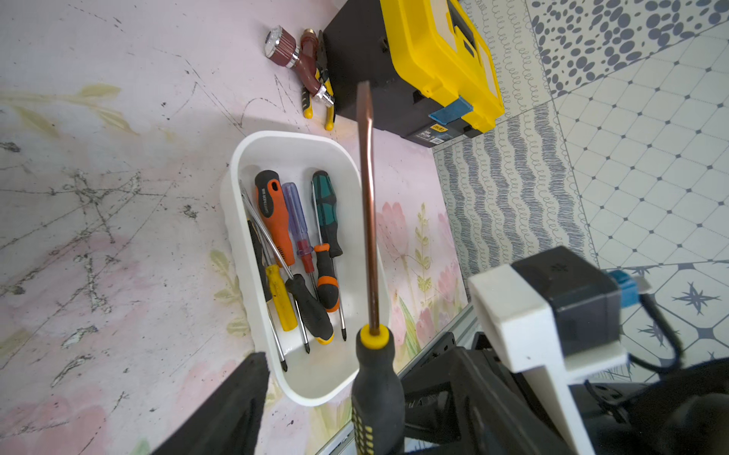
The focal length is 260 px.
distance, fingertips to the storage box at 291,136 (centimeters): 22.9
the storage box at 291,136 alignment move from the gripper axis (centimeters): left 7.1; up 4.2
